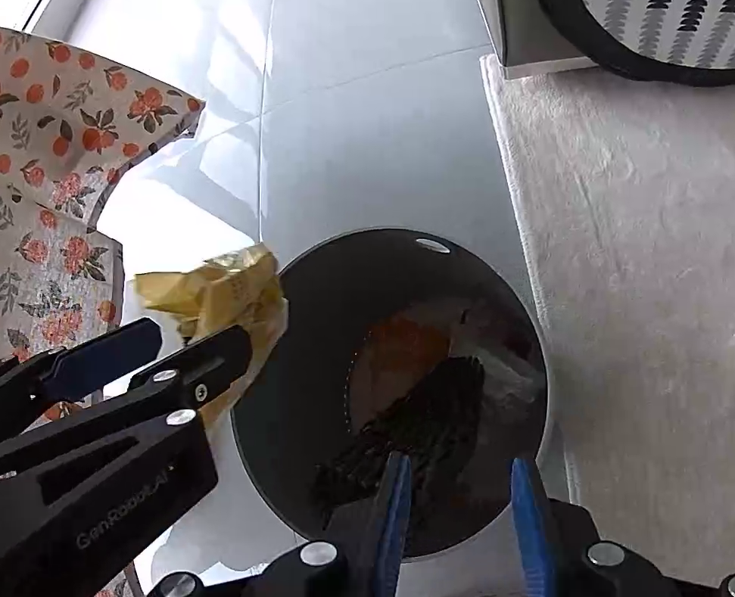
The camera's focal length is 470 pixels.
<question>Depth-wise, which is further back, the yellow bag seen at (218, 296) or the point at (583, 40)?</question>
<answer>The point at (583, 40) is further away.</answer>
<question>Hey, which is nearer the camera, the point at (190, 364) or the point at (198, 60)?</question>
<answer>The point at (190, 364), I think.</answer>
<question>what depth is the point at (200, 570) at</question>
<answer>Approximately 620 millimetres.</answer>
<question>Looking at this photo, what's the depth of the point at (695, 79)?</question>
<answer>459 millimetres or so.</answer>
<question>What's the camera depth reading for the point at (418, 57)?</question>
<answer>It's about 684 millimetres away.</answer>
